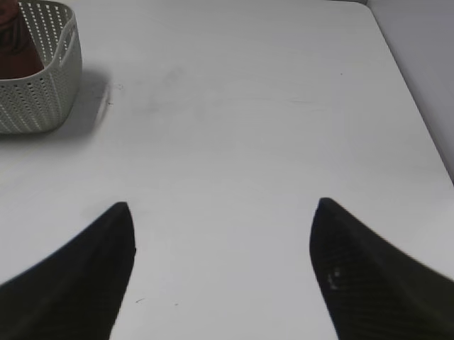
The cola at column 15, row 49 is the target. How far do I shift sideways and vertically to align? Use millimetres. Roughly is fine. 199 millimeters left, then 27 millimeters up
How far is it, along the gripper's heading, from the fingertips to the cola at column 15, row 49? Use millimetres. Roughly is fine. 260 millimeters
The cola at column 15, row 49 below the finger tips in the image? no
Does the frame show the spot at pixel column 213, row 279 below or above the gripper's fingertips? below
